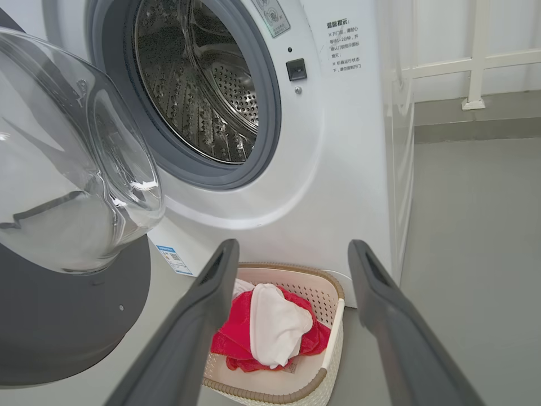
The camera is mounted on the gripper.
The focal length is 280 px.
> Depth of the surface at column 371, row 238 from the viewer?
Estimated at 399 millimetres.
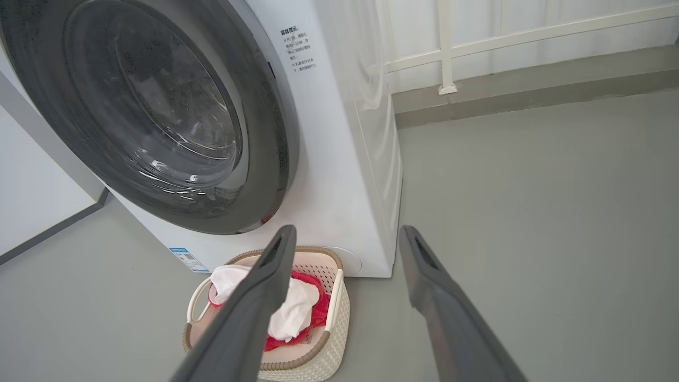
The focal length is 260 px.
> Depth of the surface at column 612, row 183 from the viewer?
Estimated at 592 millimetres.
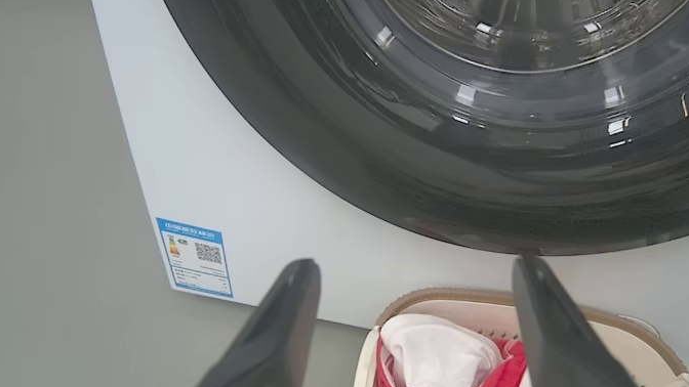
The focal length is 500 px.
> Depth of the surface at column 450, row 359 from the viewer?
Estimated at 385 millimetres.
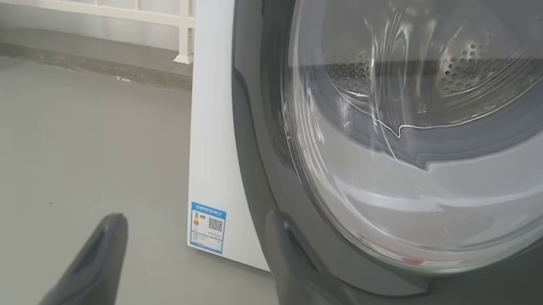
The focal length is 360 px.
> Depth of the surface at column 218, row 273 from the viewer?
Estimated at 625 millimetres.
